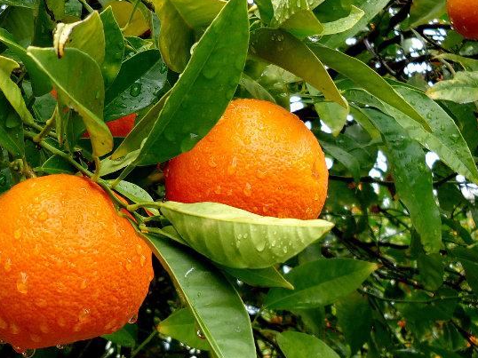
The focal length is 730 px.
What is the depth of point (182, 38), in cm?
33.7
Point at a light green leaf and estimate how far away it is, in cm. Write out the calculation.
Location: (241, 233)
Edge pixels: (161, 211), (319, 238)
Span in the image = √((319 - 161)² + (238 - 211)²) = 160 px
True span ≈ 6.4 cm
Distance = focal length · true span / span in the image = 730 · 6.4 / 160 = 29.2 cm
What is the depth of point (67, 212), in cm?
31.3
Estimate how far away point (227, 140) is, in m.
0.348
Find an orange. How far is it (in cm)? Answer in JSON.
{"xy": [54, 263], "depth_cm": 30.6}
